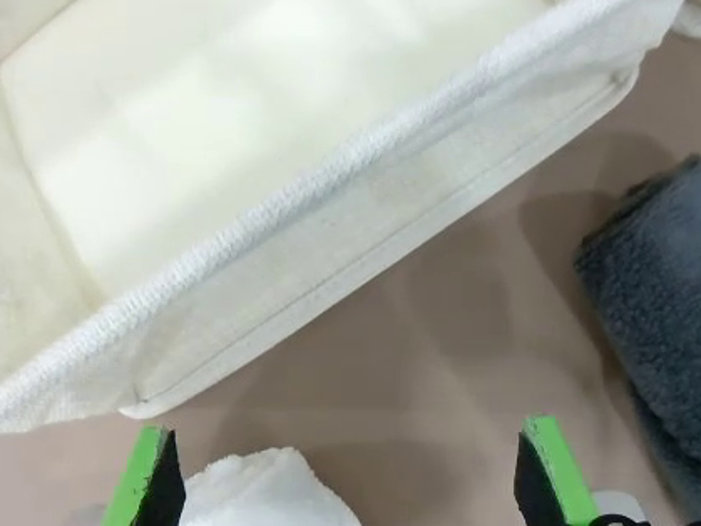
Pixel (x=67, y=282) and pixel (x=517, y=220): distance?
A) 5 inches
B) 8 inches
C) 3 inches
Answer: B
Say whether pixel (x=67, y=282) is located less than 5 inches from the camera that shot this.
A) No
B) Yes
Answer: A
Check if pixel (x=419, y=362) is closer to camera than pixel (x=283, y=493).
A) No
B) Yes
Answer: A
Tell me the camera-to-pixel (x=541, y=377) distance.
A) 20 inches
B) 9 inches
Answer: B
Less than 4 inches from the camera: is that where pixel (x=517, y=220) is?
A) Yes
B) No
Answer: B
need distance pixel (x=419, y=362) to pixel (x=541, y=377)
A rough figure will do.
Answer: 2 inches
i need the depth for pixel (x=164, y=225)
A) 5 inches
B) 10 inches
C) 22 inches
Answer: B
